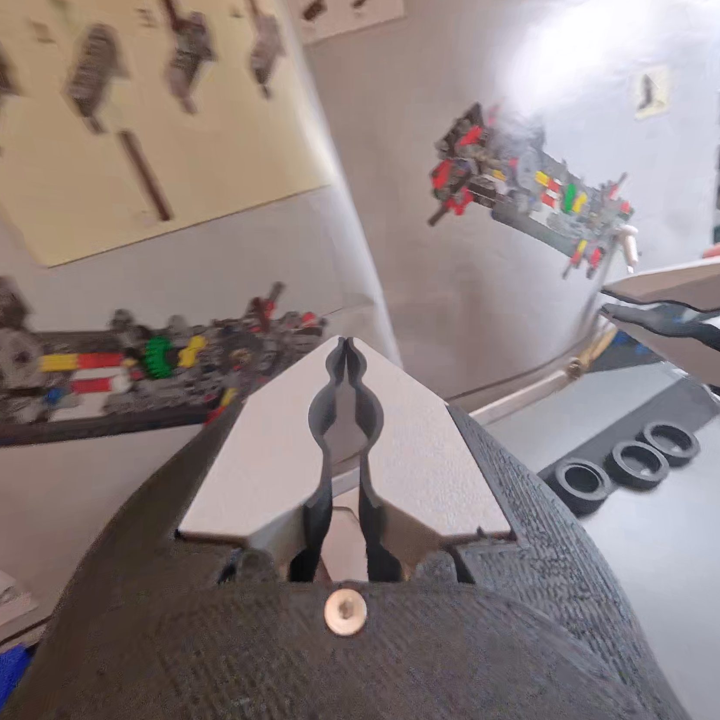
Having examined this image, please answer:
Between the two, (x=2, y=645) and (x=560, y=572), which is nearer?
(x=560, y=572)

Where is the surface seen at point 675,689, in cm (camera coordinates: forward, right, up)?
(21.9, 19.8, -20.9)

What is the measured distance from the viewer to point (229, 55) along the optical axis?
11.0 cm

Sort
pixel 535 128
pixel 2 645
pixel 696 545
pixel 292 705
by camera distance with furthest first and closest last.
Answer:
pixel 696 545, pixel 535 128, pixel 2 645, pixel 292 705

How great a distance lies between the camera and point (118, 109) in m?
0.10

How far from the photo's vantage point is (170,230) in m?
0.12

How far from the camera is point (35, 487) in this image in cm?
11.7

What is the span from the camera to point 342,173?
14.8 cm

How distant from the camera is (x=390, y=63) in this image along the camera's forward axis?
0.491 feet

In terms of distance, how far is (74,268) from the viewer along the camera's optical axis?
0.350ft

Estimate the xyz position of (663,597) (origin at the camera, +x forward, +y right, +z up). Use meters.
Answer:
(0.255, 0.220, -0.174)

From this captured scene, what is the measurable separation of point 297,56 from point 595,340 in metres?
0.21

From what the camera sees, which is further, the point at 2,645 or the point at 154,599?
the point at 2,645

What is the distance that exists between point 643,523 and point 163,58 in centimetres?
41.6

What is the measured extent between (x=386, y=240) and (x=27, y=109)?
0.12m

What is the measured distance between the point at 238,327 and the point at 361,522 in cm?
24.2

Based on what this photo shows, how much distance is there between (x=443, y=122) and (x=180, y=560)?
0.19 meters

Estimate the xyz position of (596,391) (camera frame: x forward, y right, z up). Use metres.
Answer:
(0.403, 0.265, -0.037)

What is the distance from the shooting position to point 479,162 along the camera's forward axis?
0.17 metres

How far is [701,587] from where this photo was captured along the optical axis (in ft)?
0.85

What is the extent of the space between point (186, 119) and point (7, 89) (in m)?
0.04

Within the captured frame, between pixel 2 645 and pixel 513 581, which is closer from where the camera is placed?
pixel 513 581

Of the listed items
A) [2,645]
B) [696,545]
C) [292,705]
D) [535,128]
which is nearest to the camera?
[292,705]
